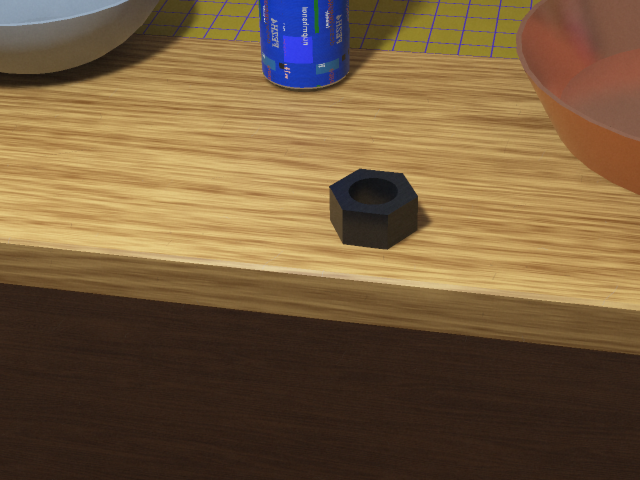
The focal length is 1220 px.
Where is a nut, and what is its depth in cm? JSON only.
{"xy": [373, 219], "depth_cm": 58.5}
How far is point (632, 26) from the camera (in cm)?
75.2
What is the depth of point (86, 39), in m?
0.710
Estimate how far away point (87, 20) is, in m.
0.697
